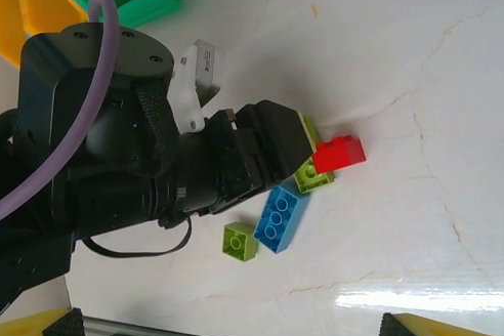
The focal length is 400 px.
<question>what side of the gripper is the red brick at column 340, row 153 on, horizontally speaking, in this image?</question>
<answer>Right</answer>
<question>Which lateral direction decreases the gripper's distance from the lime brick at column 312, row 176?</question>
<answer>Right</answer>
